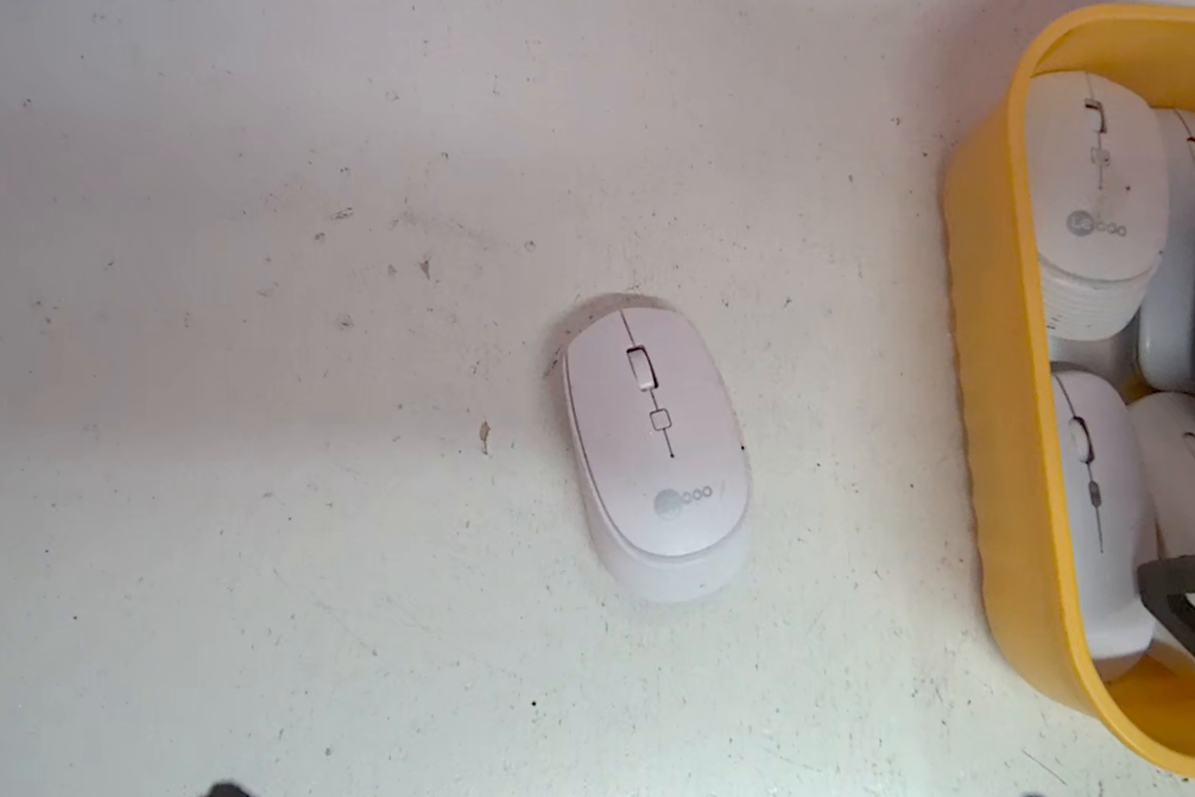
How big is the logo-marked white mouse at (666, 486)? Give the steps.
Physical size ≈ 10.3 cm
Opposite edges: (623, 298), (692, 600)
Size in pixels = √((692 - 623)² + (600 - 298)²) = 310 px
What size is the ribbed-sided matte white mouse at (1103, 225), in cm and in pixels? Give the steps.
Physical size ≈ 9.4 cm
Opposite edges: (1087, 72), (1115, 335)
Size in pixels = √((1115 - 1087)² + (335 - 72)²) = 264 px
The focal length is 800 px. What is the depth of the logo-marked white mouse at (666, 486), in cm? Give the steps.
Depth = focal length · physical size / size in pixels = 800 · 10.3 / 310 = 26.6 cm
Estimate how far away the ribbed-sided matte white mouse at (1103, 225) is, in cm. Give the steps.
Depth = focal length · physical size / size in pixels = 800 · 9.4 / 264 = 28.5 cm
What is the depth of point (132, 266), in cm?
28.1
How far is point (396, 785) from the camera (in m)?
0.27
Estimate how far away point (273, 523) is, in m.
0.28
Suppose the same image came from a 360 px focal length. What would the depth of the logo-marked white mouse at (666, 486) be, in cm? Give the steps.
Depth = focal length · physical size / size in pixels = 360 · 10.3 / 310 = 12.0 cm
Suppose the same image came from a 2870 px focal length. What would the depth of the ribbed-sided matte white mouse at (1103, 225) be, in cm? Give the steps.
Depth = focal length · physical size / size in pixels = 2870 · 9.4 / 264 = 102.2 cm
